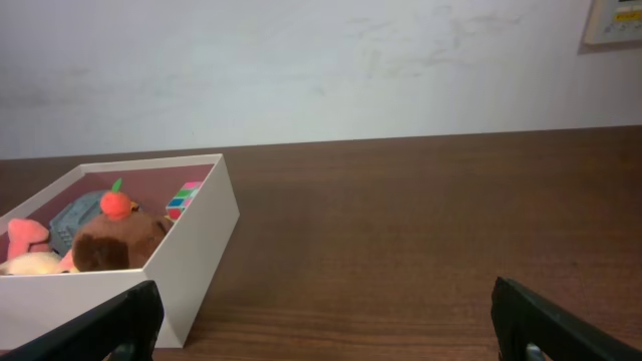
- How far back from the lens is the surface at [362, 226] (meters)?
- about 0.39 m
- Would you say the surface at [475, 24] sits under 0.97 m away from the camera?
- yes
- How far from the camera would you say the surface at [611, 220] is (meters)?
- about 0.36 m
